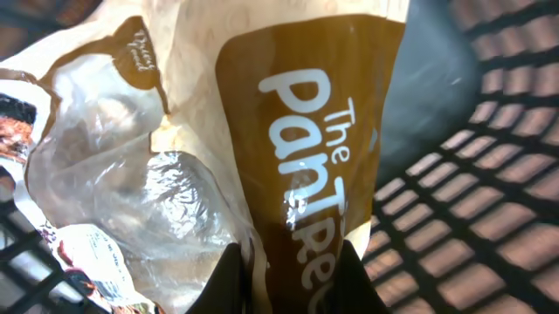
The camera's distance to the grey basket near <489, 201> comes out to 0.166 m.
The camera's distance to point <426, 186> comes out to 0.212 m.
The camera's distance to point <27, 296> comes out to 0.201 m.
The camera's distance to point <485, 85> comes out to 0.226 m.
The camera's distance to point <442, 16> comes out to 0.227 m.
